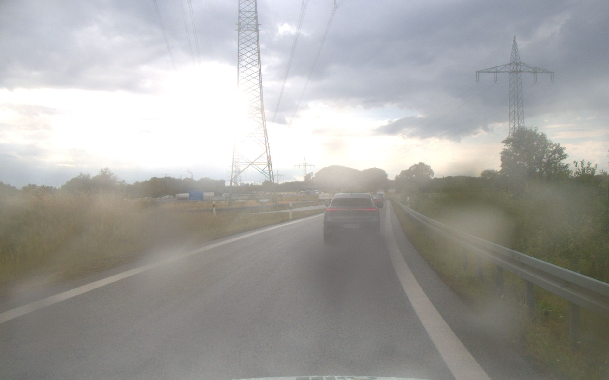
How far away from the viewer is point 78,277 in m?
9.30

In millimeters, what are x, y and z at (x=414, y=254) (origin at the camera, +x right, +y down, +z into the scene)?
(2621, 1601, 12801)

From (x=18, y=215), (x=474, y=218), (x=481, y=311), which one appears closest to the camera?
(x=481, y=311)

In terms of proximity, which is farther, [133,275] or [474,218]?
[474,218]

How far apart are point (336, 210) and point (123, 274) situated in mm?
6958

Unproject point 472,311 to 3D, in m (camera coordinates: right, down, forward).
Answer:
(2.21, 1.60, 6.92)

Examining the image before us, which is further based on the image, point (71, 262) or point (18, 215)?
point (18, 215)

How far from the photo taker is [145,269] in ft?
32.8

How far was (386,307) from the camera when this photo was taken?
22.4ft

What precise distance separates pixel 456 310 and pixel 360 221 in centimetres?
796

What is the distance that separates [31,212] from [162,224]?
6.03 metres

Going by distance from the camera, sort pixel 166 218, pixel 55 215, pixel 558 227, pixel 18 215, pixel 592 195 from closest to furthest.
1. pixel 558 227
2. pixel 592 195
3. pixel 18 215
4. pixel 55 215
5. pixel 166 218

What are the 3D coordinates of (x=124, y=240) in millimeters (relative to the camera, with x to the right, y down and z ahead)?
(-6289, 1730, 17414)

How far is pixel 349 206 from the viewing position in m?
14.8

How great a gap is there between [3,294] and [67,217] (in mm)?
9713

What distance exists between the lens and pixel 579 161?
1296 cm

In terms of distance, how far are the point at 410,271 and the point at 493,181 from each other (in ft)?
52.2

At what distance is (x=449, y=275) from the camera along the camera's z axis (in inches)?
382

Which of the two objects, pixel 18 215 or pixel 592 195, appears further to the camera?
pixel 18 215

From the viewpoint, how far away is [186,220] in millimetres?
26201

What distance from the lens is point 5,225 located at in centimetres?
1431

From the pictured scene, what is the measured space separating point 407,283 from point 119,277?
5.02 m

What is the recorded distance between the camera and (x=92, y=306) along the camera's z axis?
6745mm
